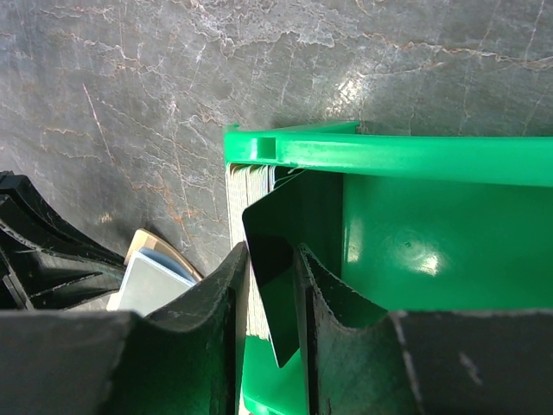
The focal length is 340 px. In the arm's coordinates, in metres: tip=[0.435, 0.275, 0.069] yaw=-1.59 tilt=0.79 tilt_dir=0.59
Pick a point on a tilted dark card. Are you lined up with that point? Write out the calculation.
Tilted dark card: at (276, 259)
Where the gripper would land if it went straight down: (317, 217)
Gap right in the picture ≈ 0.010 m, ignoring height (the point only appears left of the landing spot because of the viewpoint)
Gap up in the picture ≈ 0.001 m
Picture right, in the arm's axes = (cos(yaw), sin(yaw)) = (cos(-1.59), sin(-1.59)) = (-0.019, -1.000)
Picture up, in the arm's axes = (-sin(yaw), cos(yaw)) = (1.000, -0.019)
Move = gap right · picture right + gap up · picture up = 0.010 · (-0.019, -1.000) + 0.001 · (1.000, -0.019) = (0.001, -0.010) m
New position = tip + move = (0.435, 0.275) + (0.001, -0.010) = (0.436, 0.265) m
Distance to move = √(0.001² + (-0.010)²) = 0.010 m
Lined up (within 0.02 m)? 0.010 < 0.02, so yes
